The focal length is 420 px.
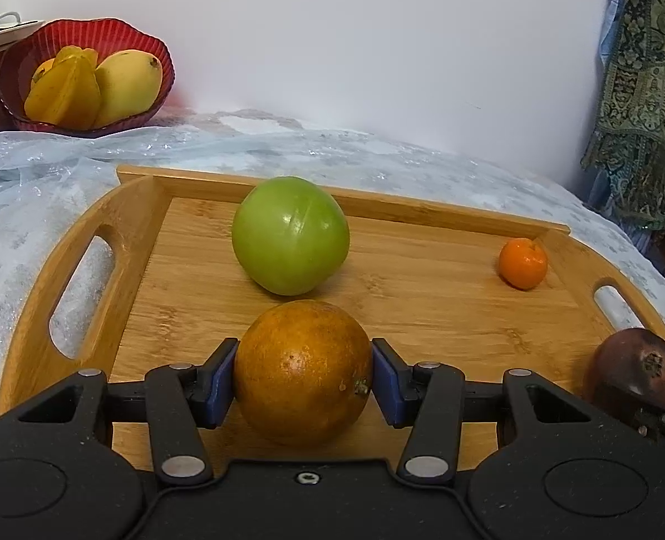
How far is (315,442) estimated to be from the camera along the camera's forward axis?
0.12 meters

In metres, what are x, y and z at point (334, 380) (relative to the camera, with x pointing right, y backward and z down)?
(0.001, -0.120, 0.033)

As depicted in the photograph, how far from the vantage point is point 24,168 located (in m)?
0.27

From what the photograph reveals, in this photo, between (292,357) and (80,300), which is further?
(80,300)

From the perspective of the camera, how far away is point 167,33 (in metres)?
0.49

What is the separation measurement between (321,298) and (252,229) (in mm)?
59

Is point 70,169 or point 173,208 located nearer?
point 173,208

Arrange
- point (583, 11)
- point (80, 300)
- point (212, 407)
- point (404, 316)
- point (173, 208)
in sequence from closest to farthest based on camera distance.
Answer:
point (212, 407) → point (80, 300) → point (404, 316) → point (173, 208) → point (583, 11)

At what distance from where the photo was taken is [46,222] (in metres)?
0.23

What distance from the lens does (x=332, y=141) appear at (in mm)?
476

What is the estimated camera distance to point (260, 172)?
0.36m

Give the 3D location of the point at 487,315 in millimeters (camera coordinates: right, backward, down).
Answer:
(98, -248, 29)

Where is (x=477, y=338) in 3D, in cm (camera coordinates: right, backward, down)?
(8.5, -23.0, 4.1)

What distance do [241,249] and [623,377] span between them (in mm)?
204

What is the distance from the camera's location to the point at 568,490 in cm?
5.1

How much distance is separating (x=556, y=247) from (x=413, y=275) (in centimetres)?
15.4

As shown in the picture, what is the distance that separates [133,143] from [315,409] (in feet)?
1.02

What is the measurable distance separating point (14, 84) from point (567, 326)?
577 mm

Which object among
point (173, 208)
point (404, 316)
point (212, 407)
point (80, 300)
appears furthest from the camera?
point (173, 208)

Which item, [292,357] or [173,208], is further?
[173,208]

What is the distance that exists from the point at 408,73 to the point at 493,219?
35.8 centimetres

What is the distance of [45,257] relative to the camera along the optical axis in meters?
0.21

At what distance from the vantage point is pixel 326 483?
60 millimetres
